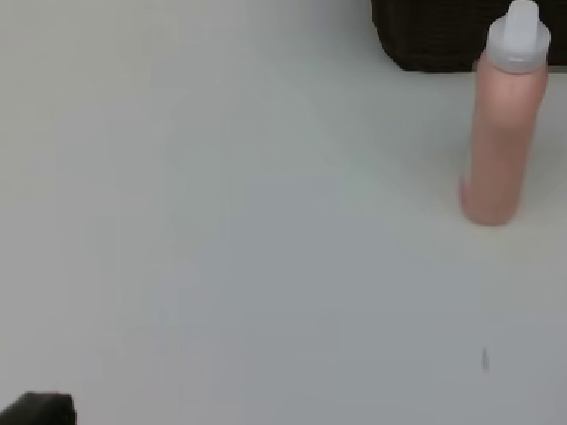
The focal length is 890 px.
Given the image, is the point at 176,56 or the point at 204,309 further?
the point at 176,56

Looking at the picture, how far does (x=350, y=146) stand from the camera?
0.502 metres

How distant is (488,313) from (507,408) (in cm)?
5.0

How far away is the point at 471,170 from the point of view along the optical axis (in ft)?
1.436

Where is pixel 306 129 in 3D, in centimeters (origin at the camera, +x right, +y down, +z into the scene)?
(1.3, -4.8, 51.3)

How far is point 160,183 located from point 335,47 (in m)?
0.148

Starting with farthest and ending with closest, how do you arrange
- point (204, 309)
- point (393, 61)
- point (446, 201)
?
1. point (393, 61)
2. point (446, 201)
3. point (204, 309)

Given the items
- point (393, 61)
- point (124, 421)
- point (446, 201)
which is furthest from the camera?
point (393, 61)

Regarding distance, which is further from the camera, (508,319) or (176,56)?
(176,56)

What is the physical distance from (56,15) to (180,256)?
0.217 meters

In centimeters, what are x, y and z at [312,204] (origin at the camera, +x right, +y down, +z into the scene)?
(1.5, -0.4, 47.6)

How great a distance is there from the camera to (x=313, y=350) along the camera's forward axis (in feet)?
1.373

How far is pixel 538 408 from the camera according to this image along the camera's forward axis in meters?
0.393

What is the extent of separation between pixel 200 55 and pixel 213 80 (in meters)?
0.025

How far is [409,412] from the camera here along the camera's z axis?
395 millimetres

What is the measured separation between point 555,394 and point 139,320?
196 mm

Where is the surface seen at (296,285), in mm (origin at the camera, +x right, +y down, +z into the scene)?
(6, 36, 443)

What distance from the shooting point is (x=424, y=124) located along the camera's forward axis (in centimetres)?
51.1

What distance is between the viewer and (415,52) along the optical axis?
0.522 meters

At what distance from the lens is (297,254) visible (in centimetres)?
45.6

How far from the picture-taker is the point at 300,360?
41.5cm

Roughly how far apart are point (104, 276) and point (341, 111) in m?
0.167

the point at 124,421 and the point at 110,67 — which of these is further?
the point at 110,67
